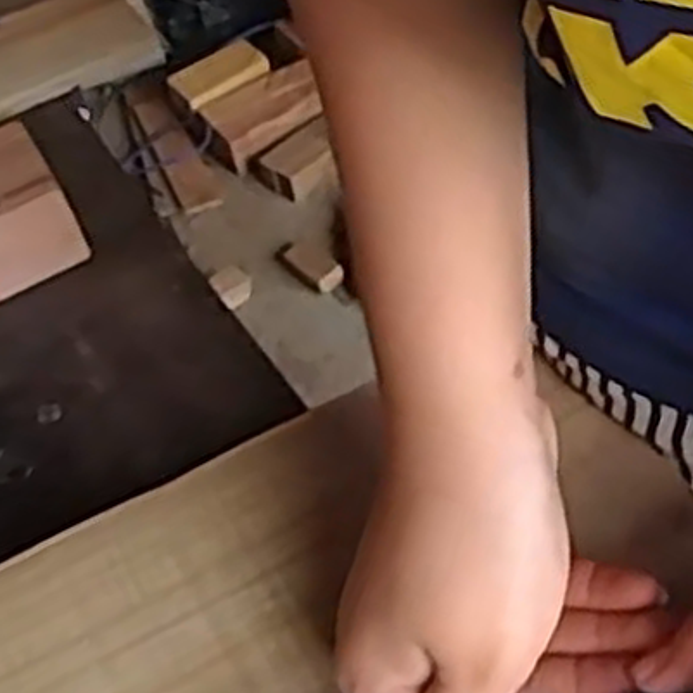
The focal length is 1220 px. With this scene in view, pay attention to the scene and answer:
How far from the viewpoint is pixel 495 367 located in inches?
12.92

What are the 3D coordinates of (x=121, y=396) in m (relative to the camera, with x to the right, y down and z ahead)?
(-0.091, 0.019, 0.510)

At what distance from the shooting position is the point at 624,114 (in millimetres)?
245

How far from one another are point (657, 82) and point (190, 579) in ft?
0.874

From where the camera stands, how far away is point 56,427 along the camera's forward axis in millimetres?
507

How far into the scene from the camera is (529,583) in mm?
331

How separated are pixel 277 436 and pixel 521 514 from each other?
15.4cm

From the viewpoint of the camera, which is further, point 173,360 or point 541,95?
point 173,360

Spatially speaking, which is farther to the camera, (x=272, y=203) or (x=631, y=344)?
(x=272, y=203)

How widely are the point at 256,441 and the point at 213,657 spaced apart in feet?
0.280

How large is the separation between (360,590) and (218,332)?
7.75 inches

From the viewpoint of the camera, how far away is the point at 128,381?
20.22 inches

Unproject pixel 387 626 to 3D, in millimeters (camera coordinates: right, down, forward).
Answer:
(12, 74, 335)

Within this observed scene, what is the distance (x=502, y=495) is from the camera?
32.7cm

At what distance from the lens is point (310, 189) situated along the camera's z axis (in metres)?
1.733

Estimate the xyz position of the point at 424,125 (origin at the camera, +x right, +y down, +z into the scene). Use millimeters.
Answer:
(21, -61, 332)

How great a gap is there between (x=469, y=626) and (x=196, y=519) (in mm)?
146

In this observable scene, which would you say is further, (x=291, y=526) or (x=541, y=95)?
(x=291, y=526)

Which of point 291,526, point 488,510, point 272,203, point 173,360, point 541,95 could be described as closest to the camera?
point 488,510

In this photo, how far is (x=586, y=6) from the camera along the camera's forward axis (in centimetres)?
20.8

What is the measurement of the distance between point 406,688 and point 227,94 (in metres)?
1.531

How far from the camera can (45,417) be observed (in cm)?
51.1

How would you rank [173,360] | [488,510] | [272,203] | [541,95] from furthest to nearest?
[272,203], [173,360], [541,95], [488,510]
